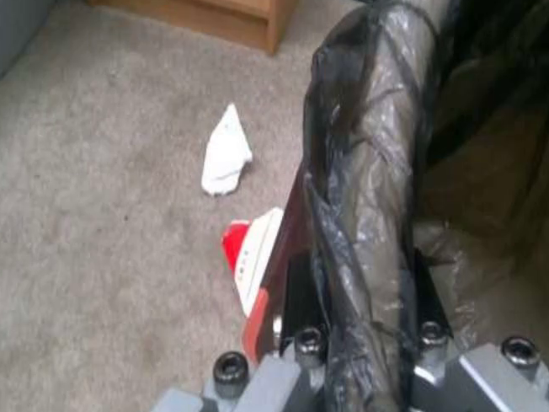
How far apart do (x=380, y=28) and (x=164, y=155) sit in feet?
1.640

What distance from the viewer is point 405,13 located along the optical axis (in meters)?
0.137

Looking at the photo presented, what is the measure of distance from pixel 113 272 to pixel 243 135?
0.221m

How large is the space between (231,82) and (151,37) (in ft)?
0.546

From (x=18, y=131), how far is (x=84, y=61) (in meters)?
0.151

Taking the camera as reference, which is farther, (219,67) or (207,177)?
(219,67)

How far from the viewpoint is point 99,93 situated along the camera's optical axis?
25.82 inches

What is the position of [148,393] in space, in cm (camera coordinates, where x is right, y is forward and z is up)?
(-12.2, 41.4, -13.9)

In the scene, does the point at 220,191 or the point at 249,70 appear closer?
the point at 220,191

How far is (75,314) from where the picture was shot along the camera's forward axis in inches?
17.66

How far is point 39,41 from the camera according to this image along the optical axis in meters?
0.710

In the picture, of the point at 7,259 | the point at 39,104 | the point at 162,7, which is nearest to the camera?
the point at 7,259

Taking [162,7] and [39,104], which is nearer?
[39,104]

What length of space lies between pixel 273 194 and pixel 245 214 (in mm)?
50

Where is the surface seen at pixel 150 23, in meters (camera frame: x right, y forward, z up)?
(-0.226, 0.795, 0.251)

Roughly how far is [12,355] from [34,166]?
0.672 ft

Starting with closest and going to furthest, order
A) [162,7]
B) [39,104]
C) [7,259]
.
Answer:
1. [7,259]
2. [39,104]
3. [162,7]

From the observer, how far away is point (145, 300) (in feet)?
1.527

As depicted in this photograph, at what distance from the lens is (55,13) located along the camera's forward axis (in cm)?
76.2

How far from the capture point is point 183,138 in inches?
24.53

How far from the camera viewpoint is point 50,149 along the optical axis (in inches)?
22.73

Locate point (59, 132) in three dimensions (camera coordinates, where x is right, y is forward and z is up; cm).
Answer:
(-29.2, 59.7, 7.4)

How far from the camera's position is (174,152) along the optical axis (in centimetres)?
60.3
